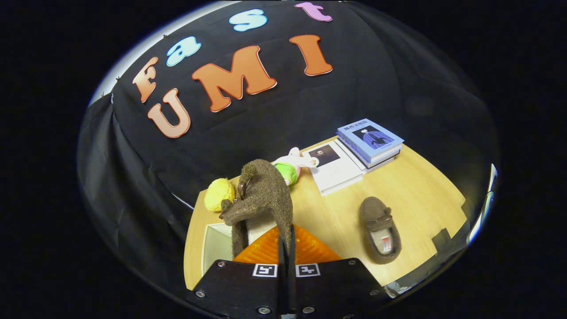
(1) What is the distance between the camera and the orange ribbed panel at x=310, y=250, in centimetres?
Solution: 8.9 centimetres
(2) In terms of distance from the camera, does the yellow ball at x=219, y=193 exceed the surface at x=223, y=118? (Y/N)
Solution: N
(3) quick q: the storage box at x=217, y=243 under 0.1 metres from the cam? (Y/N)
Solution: N
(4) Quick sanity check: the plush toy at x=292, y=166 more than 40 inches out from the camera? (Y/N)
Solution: N
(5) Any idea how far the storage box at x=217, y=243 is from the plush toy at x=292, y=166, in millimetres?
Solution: 373 millimetres
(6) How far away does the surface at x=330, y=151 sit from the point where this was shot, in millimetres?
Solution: 592 millimetres
